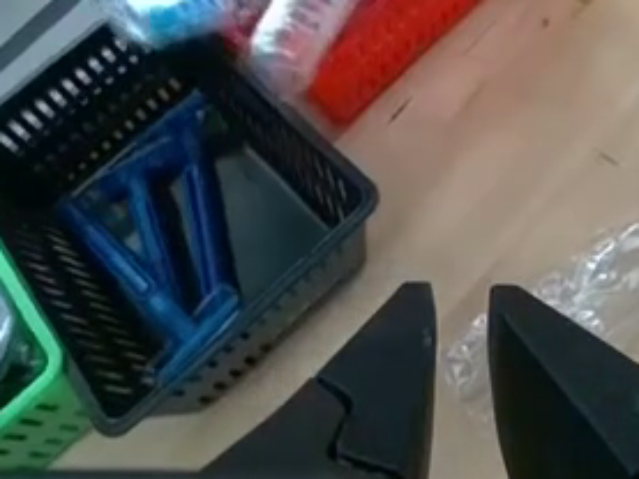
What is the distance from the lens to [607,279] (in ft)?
0.839

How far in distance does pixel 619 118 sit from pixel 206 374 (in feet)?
0.591

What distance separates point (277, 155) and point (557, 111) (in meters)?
0.114

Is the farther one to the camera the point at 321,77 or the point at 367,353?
the point at 321,77

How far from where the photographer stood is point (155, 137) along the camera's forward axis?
0.343 metres

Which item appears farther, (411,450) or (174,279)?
(174,279)

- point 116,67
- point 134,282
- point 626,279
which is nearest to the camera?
point 626,279

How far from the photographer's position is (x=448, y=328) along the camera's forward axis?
0.268 meters

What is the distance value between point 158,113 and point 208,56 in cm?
5.2

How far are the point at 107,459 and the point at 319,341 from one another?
9.1 centimetres

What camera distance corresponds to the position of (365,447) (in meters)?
0.063

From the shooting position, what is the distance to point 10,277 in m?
0.269

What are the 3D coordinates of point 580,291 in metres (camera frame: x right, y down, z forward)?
(0.092, 0.018, 0.257)

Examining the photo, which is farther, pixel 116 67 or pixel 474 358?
pixel 116 67

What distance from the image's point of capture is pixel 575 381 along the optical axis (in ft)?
0.240

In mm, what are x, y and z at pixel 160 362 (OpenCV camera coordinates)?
(-56, 44, 277)

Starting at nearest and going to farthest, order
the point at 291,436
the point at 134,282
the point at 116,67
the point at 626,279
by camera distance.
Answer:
the point at 291,436
the point at 626,279
the point at 134,282
the point at 116,67

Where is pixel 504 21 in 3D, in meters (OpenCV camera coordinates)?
(0.081, -0.095, 0.316)

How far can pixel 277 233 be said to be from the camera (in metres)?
0.309

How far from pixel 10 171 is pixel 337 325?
0.156m

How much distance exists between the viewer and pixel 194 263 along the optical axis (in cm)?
31.0

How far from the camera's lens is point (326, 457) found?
0.202ft

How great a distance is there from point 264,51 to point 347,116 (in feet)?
0.210
